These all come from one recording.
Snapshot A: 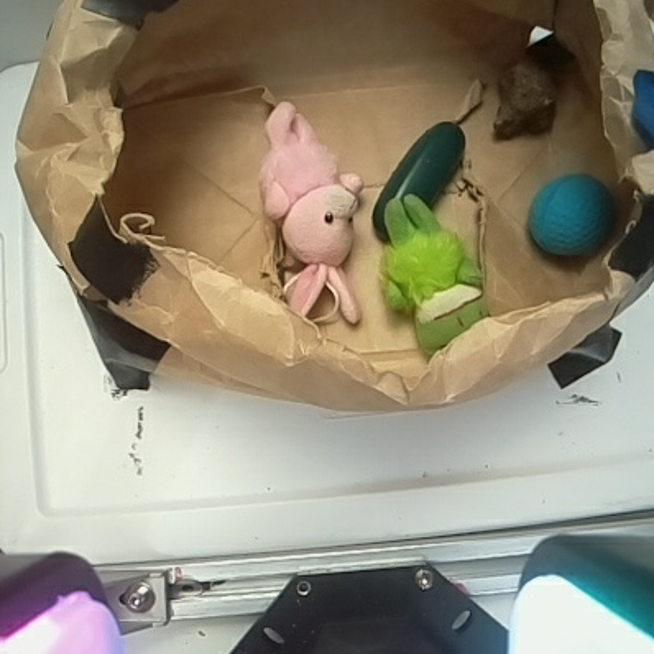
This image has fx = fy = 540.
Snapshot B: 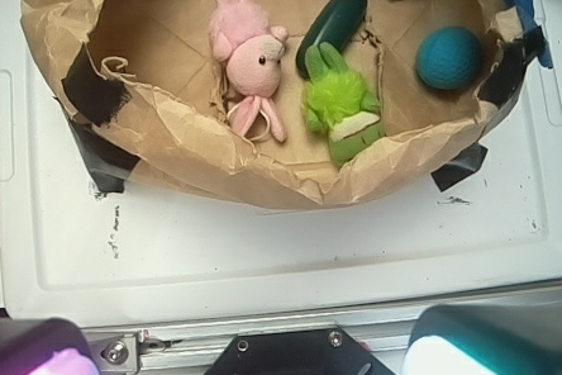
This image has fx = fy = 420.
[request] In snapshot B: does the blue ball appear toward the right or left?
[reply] right
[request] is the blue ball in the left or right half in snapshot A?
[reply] right
